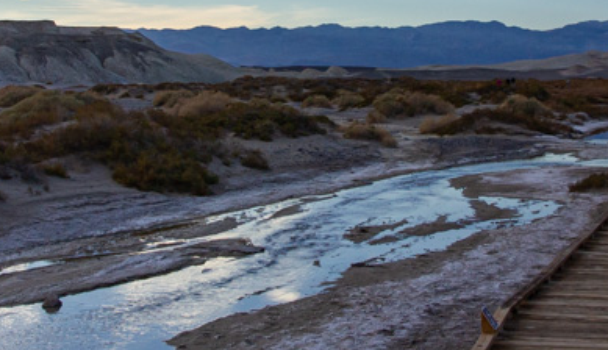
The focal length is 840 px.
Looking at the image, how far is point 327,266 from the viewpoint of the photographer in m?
11.6

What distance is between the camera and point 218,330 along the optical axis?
342 inches

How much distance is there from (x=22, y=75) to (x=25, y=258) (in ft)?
216

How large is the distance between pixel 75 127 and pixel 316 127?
380 inches

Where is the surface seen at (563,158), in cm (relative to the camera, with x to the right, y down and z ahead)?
(779, -51, 2512)

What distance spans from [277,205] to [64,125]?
20.8ft

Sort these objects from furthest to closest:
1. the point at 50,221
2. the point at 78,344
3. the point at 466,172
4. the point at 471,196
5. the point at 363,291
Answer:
the point at 466,172, the point at 471,196, the point at 50,221, the point at 363,291, the point at 78,344

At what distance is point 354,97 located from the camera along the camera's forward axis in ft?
136

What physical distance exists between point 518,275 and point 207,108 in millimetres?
19208

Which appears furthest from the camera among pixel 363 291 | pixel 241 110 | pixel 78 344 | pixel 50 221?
pixel 241 110

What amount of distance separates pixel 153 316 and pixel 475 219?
722cm

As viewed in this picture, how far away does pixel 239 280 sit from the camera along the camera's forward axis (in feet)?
35.7

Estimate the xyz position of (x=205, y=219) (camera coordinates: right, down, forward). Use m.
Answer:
(-1.81, 0.79, 15.69)

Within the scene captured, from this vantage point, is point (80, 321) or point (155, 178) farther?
point (155, 178)

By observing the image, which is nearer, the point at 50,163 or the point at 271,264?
the point at 271,264

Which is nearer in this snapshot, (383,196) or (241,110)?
(383,196)

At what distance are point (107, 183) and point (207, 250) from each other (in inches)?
220

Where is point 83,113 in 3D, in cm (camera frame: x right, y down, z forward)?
(-535, -152, 2046)

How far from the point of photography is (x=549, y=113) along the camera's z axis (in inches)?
1420

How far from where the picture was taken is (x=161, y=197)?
56.6 ft

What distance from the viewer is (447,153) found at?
26.0 m

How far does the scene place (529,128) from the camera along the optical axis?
3230 cm

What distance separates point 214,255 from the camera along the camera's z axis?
12.4 meters
